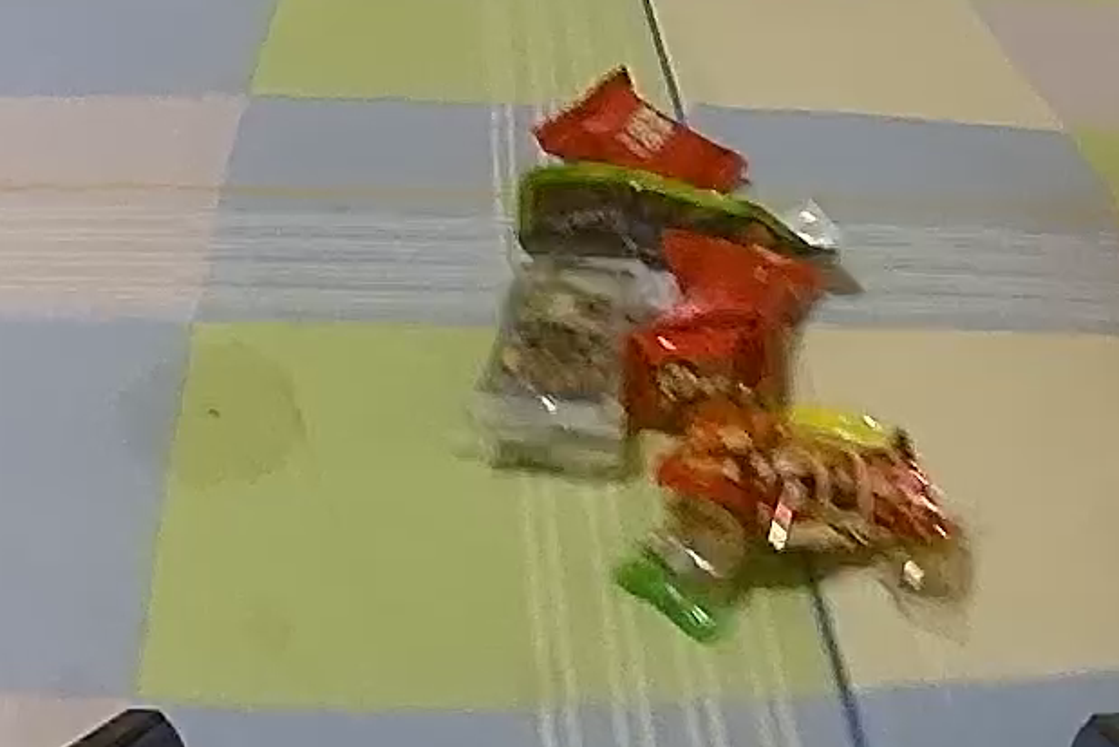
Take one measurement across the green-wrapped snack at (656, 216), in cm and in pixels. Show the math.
True size ≈ 10.8 cm
Opposite edges: (517, 204), (835, 233)
Size in the image = √((835 − 517)² + (233 − 204)²) = 319 px
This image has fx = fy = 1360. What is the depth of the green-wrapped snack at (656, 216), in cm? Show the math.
Depth = focal length × true size / size in the image = 1360 × 10.8 / 319 = 46.0 cm
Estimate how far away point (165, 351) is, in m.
0.406
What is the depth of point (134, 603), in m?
0.331
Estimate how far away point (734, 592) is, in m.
0.357
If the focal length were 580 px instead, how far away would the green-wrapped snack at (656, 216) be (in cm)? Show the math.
Depth = focal length × true size / size in the image = 580 × 10.8 / 319 = 19.6 cm
